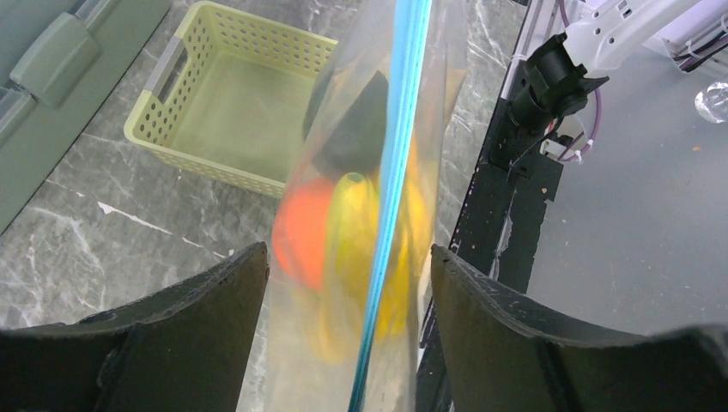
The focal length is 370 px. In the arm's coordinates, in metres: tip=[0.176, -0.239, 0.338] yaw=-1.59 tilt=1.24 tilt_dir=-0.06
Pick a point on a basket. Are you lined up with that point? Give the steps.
Basket: pixel (233, 112)
Going straight down, the gripper lands at: (324, 311)
Gap right in the picture ~ -0.140 m
Gap up in the picture ~ 0.263 m
Picture right, in the arm's axes = (cos(yaw), sin(yaw)) = (cos(-1.59), sin(-1.59)) = (-0.019, -1.000)
Picture up, in the arm's axes = (-sin(yaw), cos(yaw)) = (1.000, -0.019)
Move = gap right * picture right + gap up * picture up = -0.140 * (-0.019, -1.000) + 0.263 * (1.000, -0.019) = (0.266, 0.135) m
Goal = tip + move = (0.176, -0.239) + (0.266, 0.135) = (0.442, -0.104) m
Length of the move = sqrt(0.266**2 + 0.135**2) = 0.298 m
Lined up (within 0.02 m)? 0.298 >= 0.02, so no
